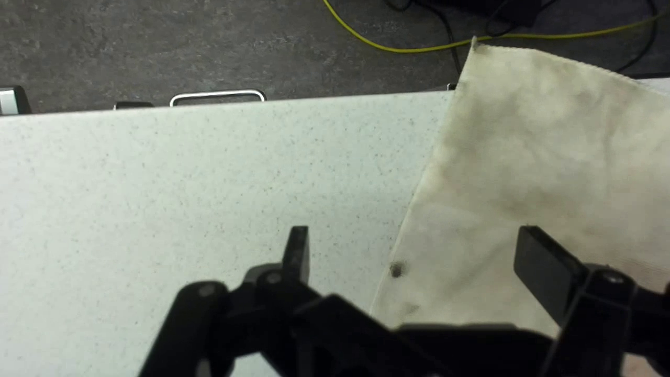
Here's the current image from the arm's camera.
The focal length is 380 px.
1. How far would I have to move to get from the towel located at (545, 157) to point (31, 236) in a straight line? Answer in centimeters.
44.0
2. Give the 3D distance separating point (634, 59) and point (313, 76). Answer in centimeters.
89.5
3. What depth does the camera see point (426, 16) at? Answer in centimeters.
108.5
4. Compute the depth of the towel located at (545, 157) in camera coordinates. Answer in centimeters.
30.3
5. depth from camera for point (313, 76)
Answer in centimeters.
115.0
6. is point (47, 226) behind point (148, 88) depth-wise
no
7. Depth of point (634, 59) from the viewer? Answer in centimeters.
106.0
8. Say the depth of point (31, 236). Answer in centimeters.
34.0
